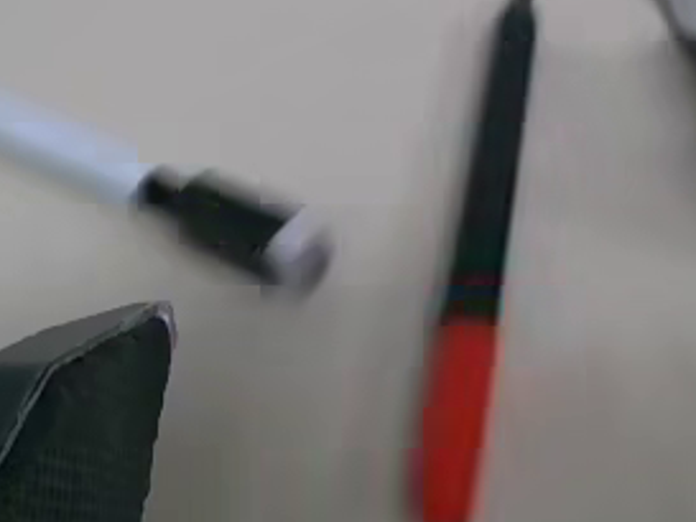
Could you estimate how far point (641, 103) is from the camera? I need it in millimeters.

196 millimeters

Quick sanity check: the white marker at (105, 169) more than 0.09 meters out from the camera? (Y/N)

Y

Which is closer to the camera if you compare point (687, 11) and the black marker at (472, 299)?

The black marker at (472, 299)

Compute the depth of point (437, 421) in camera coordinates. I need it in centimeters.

15.2 centimeters

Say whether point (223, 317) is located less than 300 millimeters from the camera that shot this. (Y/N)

Y

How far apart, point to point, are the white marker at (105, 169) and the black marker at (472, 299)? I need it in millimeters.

80 millimeters

